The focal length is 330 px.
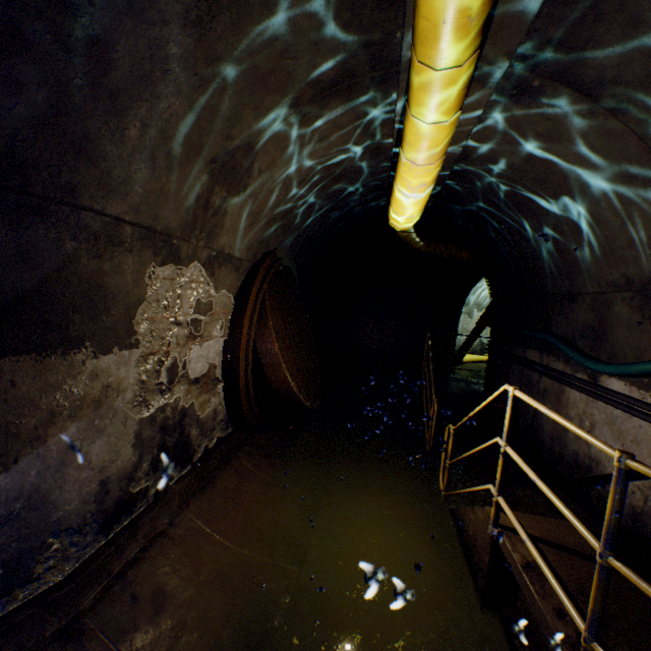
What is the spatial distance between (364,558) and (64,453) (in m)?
3.15

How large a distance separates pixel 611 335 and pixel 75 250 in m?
5.04

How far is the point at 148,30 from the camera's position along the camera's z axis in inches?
67.7

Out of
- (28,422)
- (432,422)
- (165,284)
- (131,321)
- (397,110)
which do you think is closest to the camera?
(28,422)

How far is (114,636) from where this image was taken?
2.26 m

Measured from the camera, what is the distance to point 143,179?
227 centimetres

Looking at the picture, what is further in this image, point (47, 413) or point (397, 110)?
point (397, 110)

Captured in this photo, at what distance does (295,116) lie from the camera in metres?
3.01

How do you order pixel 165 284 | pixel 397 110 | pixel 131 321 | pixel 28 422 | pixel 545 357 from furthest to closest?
pixel 545 357, pixel 397 110, pixel 165 284, pixel 131 321, pixel 28 422

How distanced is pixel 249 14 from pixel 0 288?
2116 millimetres

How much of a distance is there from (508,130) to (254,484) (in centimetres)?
513

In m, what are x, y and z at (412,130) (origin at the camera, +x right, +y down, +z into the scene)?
(0.71, -1.58, 2.64)

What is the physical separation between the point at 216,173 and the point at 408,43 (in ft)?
5.91

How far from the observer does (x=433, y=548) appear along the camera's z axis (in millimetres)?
3893

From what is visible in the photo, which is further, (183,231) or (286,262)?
(286,262)

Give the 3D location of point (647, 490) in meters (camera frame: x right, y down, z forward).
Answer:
(2.98, 1.53, 3.02)

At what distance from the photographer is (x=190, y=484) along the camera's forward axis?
144 inches

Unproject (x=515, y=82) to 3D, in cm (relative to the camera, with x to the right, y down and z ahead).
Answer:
(161, -206, 277)

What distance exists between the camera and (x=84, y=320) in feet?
7.08

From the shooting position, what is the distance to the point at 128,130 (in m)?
1.98

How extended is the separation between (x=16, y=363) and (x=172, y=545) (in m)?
2.19

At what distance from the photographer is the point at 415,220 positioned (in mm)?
4191

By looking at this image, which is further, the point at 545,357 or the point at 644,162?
the point at 545,357
